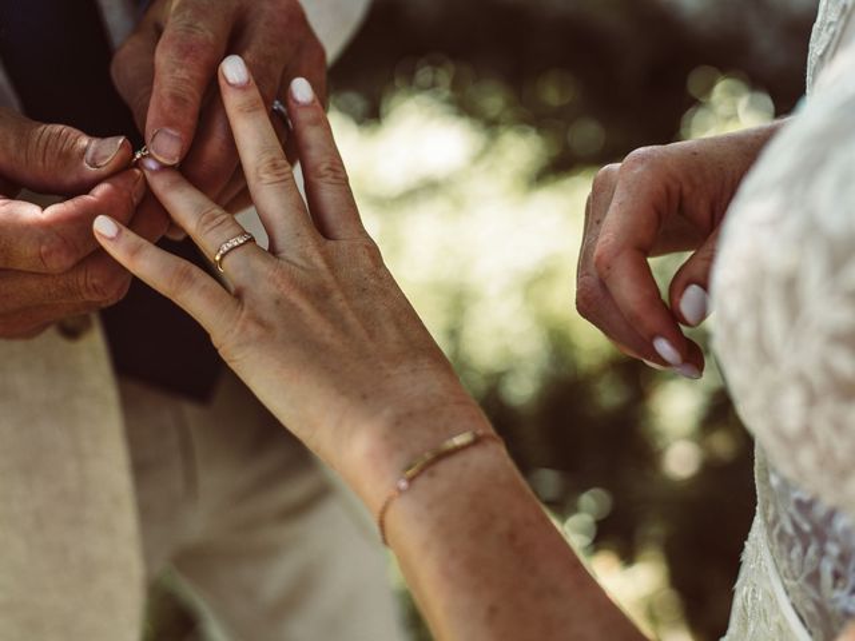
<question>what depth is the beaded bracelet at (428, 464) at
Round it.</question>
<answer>The image puts the beaded bracelet at (428, 464) at a depth of 66 centimeters.</answer>
